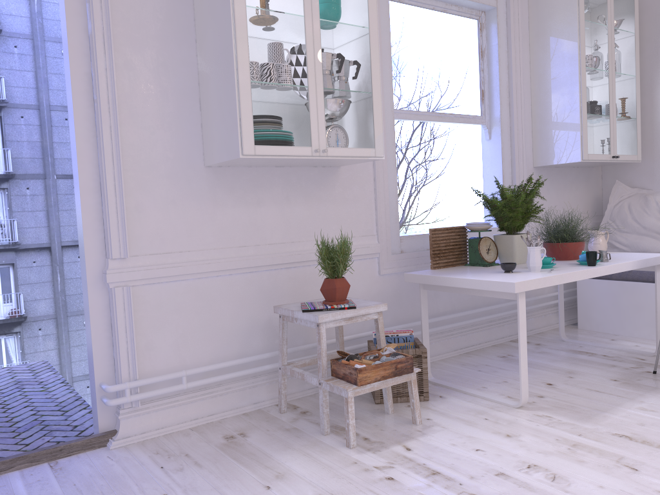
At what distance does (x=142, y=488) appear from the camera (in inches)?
83.2

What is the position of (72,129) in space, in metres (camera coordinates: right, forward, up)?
(-1.14, 2.53, 0.52)

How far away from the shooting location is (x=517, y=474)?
6.77 feet

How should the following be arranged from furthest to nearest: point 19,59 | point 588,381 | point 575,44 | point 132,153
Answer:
point 19,59, point 575,44, point 588,381, point 132,153

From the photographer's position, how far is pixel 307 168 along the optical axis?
313 centimetres

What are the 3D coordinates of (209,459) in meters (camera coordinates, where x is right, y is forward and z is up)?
(-0.49, 2.34, -0.87)

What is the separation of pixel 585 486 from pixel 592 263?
1.39m

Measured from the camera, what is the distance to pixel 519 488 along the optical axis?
77.3 inches

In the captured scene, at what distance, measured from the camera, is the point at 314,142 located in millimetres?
2681

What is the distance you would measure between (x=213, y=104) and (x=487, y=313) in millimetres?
2426

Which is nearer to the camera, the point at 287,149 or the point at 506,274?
the point at 287,149

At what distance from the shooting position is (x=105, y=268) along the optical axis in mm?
2564

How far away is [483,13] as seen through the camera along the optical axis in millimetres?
4132

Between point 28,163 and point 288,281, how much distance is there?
3.56 metres

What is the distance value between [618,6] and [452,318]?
262 cm

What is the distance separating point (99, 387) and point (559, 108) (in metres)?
3.47

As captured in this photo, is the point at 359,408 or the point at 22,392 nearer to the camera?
the point at 359,408

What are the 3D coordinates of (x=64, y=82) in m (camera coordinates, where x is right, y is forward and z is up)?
(-2.55, 5.48, 1.59)

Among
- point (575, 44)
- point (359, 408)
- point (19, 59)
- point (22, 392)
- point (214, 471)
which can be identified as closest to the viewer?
point (214, 471)

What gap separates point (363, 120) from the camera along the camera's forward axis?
284 cm

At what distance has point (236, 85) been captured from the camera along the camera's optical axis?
8.06 feet

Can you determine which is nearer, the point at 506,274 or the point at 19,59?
the point at 506,274

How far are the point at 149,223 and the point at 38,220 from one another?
11.0 feet
